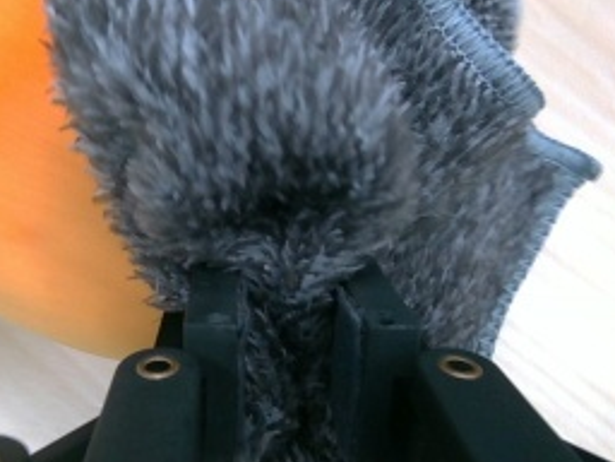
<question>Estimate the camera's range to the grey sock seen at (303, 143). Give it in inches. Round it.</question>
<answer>3 inches</answer>
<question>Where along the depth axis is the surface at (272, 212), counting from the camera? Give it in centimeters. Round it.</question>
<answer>9 centimeters</answer>
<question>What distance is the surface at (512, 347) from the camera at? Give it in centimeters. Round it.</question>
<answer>20 centimeters</answer>
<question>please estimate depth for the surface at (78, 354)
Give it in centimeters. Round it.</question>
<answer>17 centimeters</answer>
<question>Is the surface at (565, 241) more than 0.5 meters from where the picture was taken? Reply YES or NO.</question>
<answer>NO</answer>
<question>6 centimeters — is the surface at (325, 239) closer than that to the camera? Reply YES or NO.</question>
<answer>NO</answer>
